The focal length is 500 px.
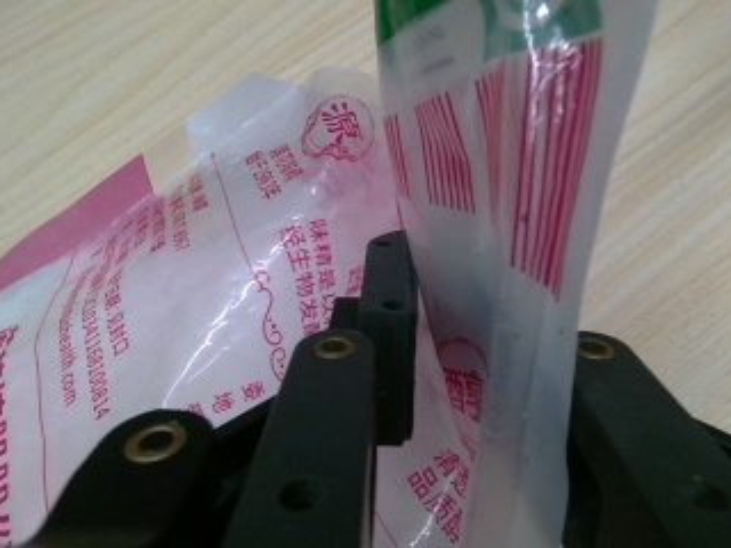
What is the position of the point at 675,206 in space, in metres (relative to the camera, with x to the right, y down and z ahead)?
(0.082, -0.018, 0.124)

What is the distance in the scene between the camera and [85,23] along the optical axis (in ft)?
0.665

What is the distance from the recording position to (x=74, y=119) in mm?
180

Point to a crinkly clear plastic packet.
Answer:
[492,172]

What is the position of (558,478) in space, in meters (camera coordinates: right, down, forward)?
(0.026, 0.027, 0.063)

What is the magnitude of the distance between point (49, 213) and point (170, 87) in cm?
5.8

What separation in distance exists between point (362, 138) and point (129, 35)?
115 millimetres

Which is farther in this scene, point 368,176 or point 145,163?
point 145,163

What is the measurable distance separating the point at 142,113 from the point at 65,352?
0.281 feet

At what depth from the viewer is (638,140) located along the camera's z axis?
0.134 meters

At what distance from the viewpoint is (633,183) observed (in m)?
0.129

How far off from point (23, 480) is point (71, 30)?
0.554ft

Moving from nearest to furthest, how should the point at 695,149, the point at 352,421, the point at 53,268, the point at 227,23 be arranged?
the point at 352,421, the point at 695,149, the point at 53,268, the point at 227,23

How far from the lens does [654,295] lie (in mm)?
116

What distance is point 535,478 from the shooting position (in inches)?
2.53

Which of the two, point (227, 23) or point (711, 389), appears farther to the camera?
point (227, 23)

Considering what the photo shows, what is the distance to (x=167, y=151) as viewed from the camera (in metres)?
0.166

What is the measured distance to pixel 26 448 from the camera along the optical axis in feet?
0.428
